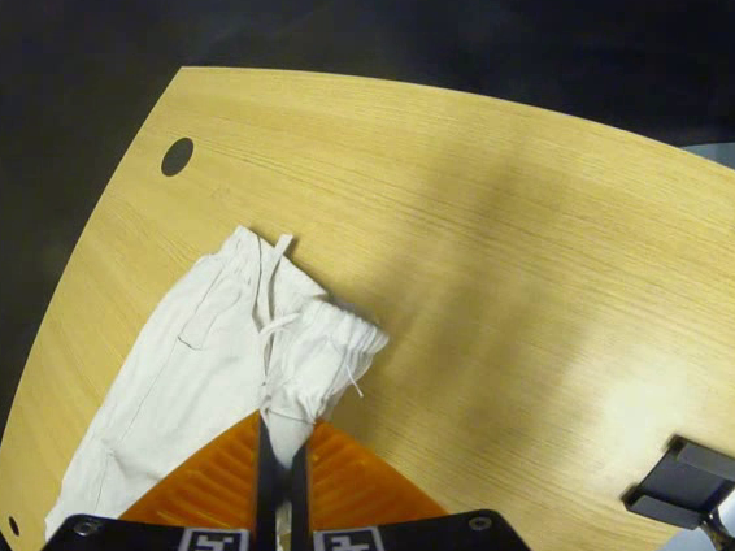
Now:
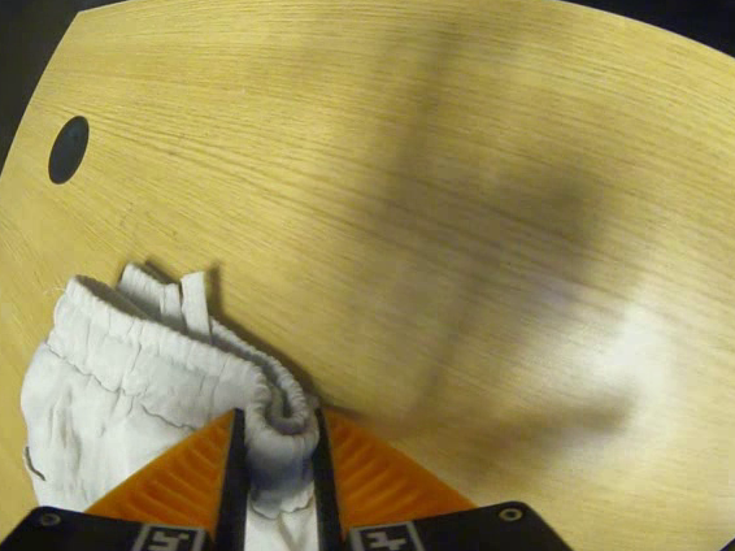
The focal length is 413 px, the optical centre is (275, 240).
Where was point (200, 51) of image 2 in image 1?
[267, 108]
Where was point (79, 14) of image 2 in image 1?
[183, 69]
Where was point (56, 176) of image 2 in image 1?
[167, 171]
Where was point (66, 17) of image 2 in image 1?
[172, 69]
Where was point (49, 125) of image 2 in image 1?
[161, 141]
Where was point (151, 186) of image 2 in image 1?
[232, 176]
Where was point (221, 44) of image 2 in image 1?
[279, 106]
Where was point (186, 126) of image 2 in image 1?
[256, 147]
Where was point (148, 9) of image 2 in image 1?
[236, 76]
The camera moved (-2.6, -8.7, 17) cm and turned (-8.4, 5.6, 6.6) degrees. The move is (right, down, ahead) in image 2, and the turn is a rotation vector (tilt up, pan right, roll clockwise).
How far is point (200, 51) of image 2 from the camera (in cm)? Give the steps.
Same point in image 1: (267, 108)
Lens distortion: too large to triangulate
Estimated depth ≈ 21.0 cm
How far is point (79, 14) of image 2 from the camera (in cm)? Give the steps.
Same point in image 1: (183, 69)
Lens distortion: too large to triangulate
Estimated depth ≈ 33.8 cm
